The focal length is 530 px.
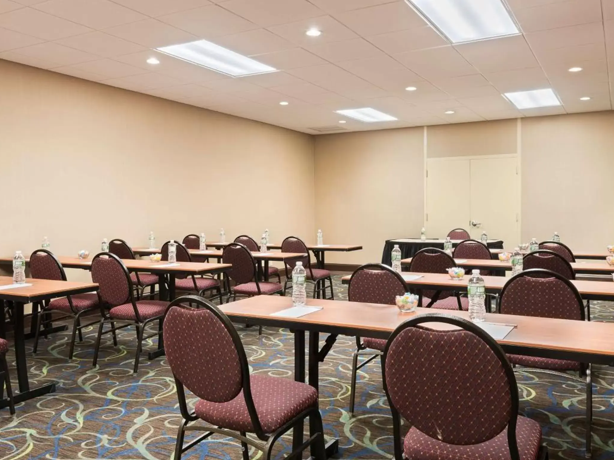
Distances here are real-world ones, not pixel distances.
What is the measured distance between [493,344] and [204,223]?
7.58 metres

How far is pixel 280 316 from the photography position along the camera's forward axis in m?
2.50

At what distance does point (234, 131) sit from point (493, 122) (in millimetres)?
4886

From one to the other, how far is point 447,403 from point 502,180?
29.8ft

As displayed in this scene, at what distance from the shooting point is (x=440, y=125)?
412 inches

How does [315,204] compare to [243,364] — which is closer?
[243,364]

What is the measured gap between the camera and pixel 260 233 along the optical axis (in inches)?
394

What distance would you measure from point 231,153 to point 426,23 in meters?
5.30

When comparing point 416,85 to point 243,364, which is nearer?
point 243,364

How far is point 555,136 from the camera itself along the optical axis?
9439 millimetres

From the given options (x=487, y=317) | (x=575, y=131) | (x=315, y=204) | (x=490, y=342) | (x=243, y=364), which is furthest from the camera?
(x=315, y=204)

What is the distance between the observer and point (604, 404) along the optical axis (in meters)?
3.40

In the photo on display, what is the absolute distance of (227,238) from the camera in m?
9.19

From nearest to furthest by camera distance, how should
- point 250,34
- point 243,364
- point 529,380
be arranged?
point 243,364 → point 529,380 → point 250,34

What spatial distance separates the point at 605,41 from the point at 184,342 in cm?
523

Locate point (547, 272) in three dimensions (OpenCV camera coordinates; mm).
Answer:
(1390, 247, 3001)

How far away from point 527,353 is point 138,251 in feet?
19.1

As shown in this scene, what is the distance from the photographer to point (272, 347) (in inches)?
200

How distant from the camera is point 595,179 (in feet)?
30.0

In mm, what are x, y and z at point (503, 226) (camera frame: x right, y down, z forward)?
(3755, -66, 9954)

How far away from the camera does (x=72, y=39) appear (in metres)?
5.19

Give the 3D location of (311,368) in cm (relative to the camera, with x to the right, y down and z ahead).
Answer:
(2, 70, 265)

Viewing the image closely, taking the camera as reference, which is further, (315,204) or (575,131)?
(315,204)
